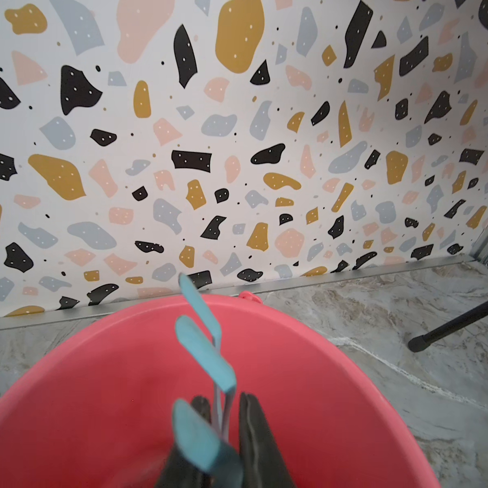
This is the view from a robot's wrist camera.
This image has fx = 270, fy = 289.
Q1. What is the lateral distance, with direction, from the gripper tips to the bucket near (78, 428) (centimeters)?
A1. 9.1cm to the left

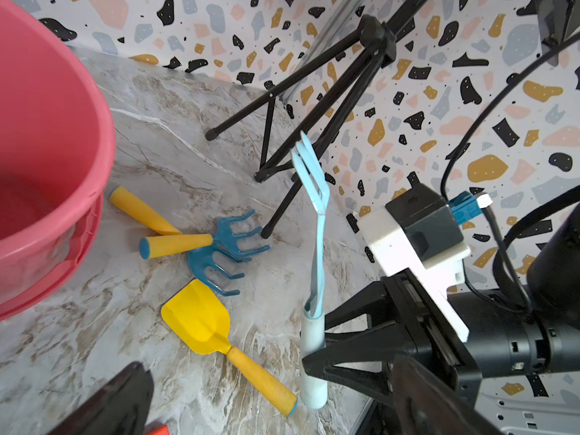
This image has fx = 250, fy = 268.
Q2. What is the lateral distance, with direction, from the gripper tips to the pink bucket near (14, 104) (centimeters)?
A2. 22.0cm to the left

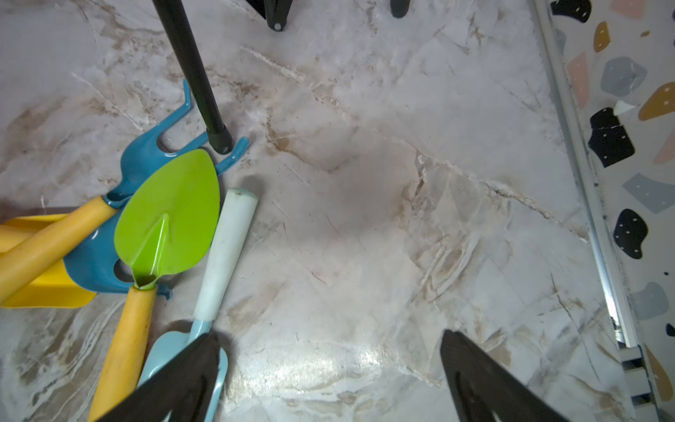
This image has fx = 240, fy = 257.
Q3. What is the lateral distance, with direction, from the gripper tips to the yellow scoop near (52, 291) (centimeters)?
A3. 23.6cm to the left

